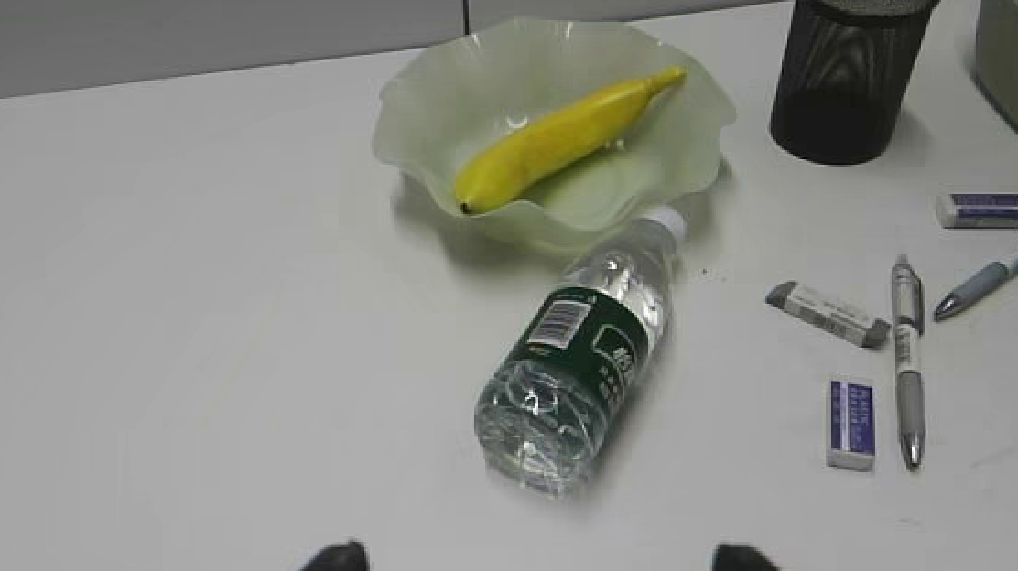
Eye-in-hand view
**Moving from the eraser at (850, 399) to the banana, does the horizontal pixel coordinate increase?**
no

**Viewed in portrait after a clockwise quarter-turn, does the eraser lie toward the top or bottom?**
bottom

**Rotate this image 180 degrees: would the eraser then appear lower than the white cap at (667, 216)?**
no

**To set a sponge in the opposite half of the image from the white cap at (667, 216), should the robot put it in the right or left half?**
left

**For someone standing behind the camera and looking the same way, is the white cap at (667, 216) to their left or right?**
right

